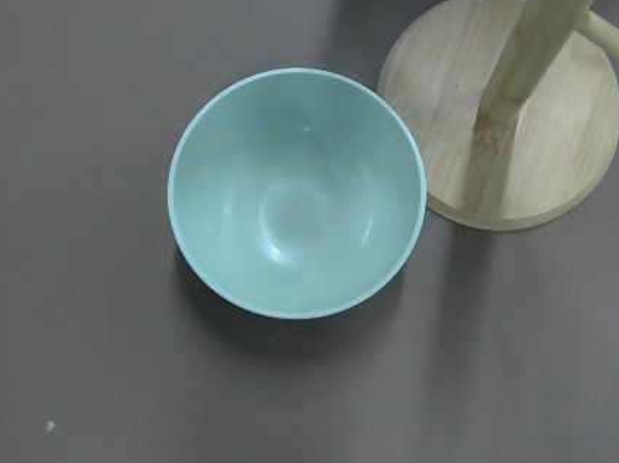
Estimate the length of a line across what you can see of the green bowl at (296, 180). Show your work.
True size ~ 13.4 cm
Edges: (168, 194), (425, 194)
Size in the image = 425 - 168 = 257 px
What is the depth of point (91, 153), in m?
0.41
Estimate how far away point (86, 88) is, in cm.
42.0
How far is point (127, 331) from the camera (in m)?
0.40
